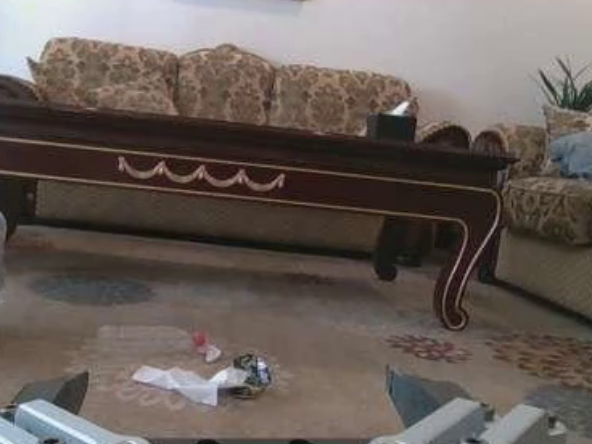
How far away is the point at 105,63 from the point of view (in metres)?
3.305

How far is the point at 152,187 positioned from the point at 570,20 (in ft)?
10.482

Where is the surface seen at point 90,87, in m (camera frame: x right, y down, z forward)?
(-1.092, -0.717, 3.258)

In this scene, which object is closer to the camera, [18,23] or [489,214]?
[489,214]

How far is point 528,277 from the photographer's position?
8.044 feet

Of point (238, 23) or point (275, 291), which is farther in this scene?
point (238, 23)

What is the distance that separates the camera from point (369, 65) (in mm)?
3811

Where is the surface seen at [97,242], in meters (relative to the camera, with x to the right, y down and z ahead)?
(-0.829, 0.084, 2.544)

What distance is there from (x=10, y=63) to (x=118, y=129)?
229.7cm

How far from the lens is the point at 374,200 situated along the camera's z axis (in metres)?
1.772

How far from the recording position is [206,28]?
12.013ft

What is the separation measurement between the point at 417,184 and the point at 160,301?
77.8cm

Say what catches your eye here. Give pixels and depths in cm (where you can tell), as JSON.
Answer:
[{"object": "black tissue box", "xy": [393, 126], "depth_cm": 191.7}, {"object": "clear bottle", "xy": [148, 335]}, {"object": "paper", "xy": [187, 380], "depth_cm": 112.4}]

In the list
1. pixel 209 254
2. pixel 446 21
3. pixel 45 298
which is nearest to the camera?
pixel 45 298

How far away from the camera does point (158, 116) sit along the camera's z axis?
1.625m

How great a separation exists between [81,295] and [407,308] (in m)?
1.018

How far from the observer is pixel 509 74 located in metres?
3.918

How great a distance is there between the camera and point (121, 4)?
3574 millimetres
